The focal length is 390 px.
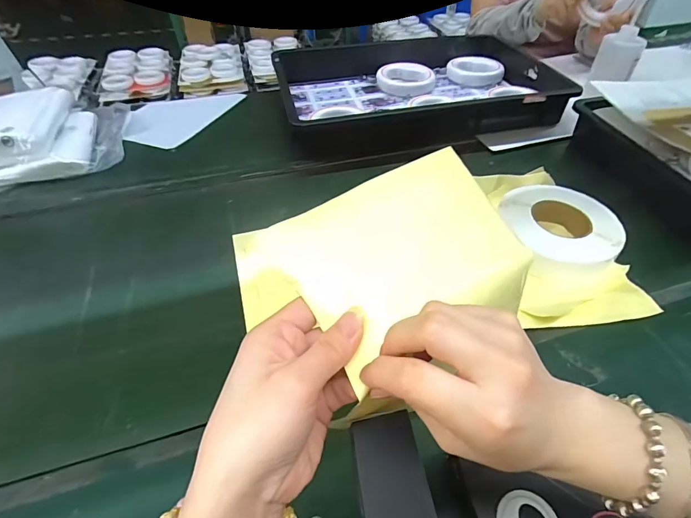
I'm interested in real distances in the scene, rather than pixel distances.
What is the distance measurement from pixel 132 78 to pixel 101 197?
1.783 metres

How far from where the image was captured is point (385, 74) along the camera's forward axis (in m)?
0.891

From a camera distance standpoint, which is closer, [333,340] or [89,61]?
[333,340]

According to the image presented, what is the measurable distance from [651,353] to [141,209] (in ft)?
2.284

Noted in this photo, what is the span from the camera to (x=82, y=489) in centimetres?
35.5

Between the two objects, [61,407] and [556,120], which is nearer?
[61,407]

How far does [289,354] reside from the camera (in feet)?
0.680

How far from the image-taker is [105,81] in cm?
204.7

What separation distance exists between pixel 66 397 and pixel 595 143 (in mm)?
841

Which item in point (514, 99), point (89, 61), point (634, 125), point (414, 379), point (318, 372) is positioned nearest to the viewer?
point (414, 379)

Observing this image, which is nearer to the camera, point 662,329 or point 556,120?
point 662,329

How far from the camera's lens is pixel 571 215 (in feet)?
1.794

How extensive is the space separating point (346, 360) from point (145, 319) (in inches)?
14.13

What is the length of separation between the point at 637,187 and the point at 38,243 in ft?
2.851

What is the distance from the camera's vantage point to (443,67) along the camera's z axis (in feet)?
3.057

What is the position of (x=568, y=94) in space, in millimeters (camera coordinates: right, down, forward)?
(427, -314, 711)

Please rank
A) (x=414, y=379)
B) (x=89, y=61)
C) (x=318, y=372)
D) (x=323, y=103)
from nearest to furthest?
(x=414, y=379) → (x=318, y=372) → (x=323, y=103) → (x=89, y=61)

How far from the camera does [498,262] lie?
274 millimetres

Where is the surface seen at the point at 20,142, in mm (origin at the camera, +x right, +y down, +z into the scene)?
(-499, -181, 642)

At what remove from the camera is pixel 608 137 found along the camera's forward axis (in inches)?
24.98

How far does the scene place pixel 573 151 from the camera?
0.718 metres

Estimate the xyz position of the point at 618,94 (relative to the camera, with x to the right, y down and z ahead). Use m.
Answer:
(0.478, -0.287, 0.644)

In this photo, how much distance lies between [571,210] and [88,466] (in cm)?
64.1
